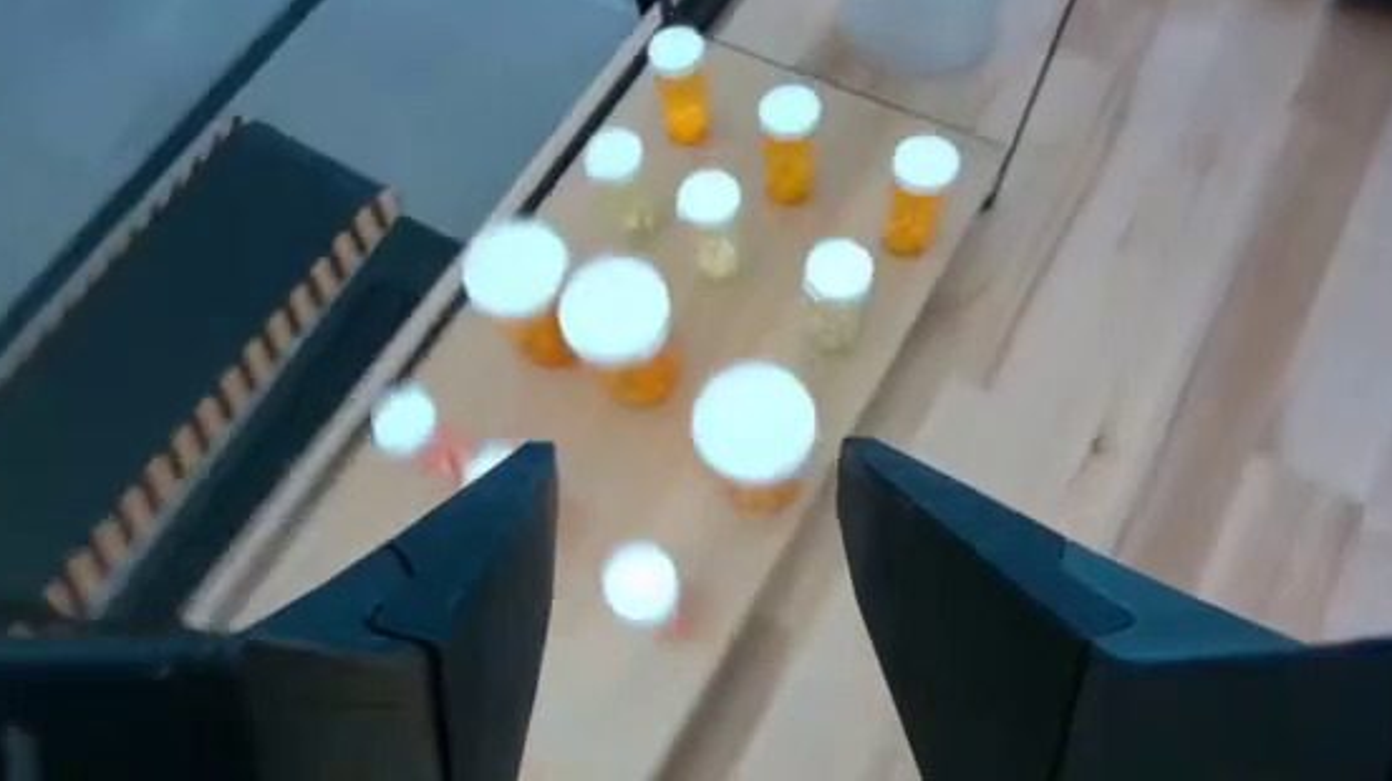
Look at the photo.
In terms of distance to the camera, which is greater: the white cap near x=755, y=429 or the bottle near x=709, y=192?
Checking the white cap near x=755, y=429 against the bottle near x=709, y=192, the farther from the camera turns out to be the bottle.
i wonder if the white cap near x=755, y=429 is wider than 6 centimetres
no
